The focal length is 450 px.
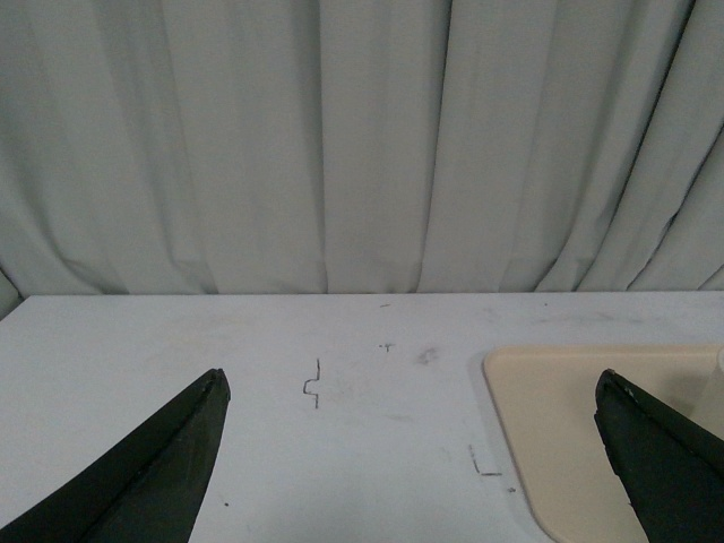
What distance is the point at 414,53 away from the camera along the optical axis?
419 mm

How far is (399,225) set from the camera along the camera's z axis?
0.522m

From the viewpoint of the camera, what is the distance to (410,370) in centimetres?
47.6

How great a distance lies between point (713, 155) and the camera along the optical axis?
0.471 meters

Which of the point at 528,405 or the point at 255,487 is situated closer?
the point at 255,487

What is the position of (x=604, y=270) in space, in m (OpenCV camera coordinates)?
(0.311, -0.009, 0.574)

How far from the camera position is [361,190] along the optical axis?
1.619 feet

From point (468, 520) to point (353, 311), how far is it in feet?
0.948

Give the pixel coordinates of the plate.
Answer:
(560, 434)

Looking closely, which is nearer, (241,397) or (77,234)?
(241,397)

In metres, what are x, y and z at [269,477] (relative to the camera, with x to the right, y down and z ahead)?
(-0.075, 0.163, 0.366)

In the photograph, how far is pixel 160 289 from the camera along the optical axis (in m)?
0.588

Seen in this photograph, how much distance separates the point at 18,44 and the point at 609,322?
0.694 metres

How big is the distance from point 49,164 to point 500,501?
1.823ft

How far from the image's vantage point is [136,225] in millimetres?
519

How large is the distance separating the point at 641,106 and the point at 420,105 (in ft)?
0.728

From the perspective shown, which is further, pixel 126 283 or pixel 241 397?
pixel 126 283

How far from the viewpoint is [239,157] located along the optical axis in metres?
0.472
